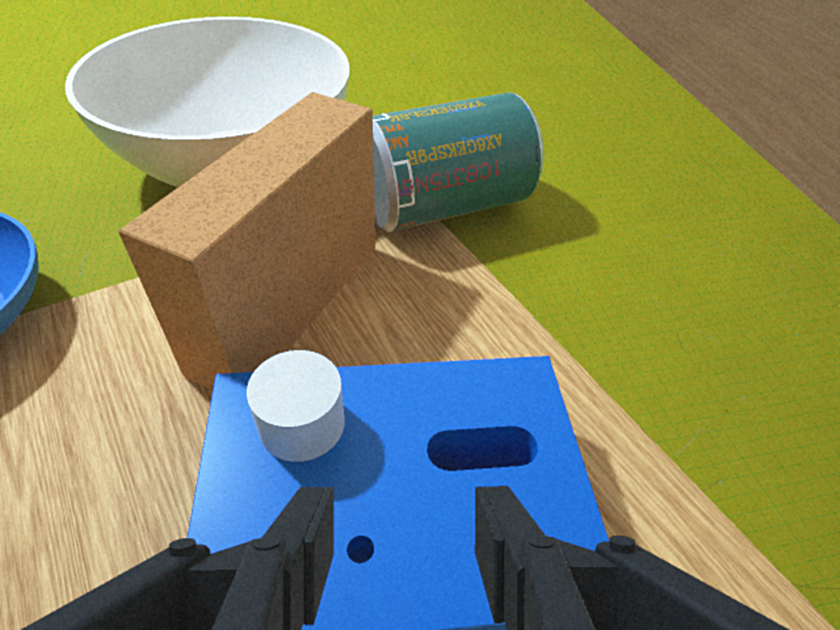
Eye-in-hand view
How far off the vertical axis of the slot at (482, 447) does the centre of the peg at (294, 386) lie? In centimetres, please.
7

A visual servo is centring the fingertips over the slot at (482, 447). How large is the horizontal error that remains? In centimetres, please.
6

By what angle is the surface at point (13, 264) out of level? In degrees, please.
42

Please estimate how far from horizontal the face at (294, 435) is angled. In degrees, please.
90

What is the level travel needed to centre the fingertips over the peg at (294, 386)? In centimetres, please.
8

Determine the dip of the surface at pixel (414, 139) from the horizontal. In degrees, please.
28

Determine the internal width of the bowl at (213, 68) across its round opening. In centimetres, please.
17

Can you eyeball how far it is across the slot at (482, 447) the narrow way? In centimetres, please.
2

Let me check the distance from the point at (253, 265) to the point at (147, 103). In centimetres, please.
26

